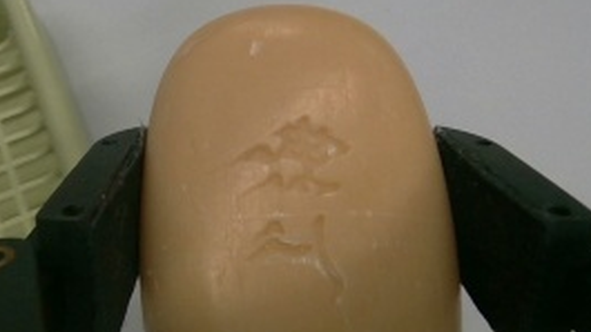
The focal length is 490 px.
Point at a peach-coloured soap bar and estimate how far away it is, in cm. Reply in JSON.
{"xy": [299, 270], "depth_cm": 7.0}
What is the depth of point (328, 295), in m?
0.069
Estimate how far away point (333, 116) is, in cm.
7.9
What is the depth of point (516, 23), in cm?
21.1
